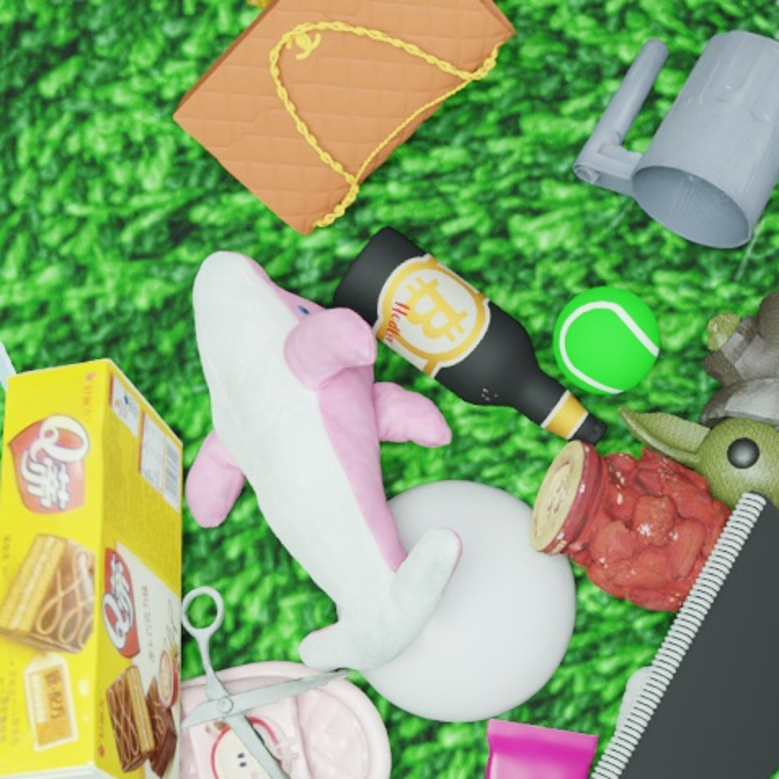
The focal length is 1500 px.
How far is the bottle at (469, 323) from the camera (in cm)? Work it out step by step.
Endpoints: (353, 261), (600, 440)
Actual size ≈ 18.5 cm
Size in pixels = √((600 - 353)² + (440 - 261)²) = 305 px
Depth = focal length · actual size / size in pixels = 1500 · 18.5 / 305 = 91.0 cm
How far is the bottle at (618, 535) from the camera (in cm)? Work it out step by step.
Endpoints: (544, 478), (707, 560)
Actual size ≈ 10.9 cm
Size in pixels = √((707 - 544)² + (560 - 478)²) = 182 px
Depth = focal length · actual size / size in pixels = 1500 · 10.9 / 182 = 89.8 cm
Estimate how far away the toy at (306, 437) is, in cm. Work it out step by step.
Endpoints: (194, 281), (438, 604)
Actual size ≈ 23.4 cm
Size in pixels = √((438 - 194)² + (604 - 281)²) = 405 px
Depth = focal length · actual size / size in pixels = 1500 · 23.4 / 405 = 86.7 cm
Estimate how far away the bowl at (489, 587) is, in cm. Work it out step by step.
Endpoints: (469, 481), (469, 721)
Actual size ≈ 14.5 cm
Size in pixels = 721 - 481 = 240 px
Depth = focal length · actual size / size in pixels = 1500 · 14.5 / 240 = 90.6 cm
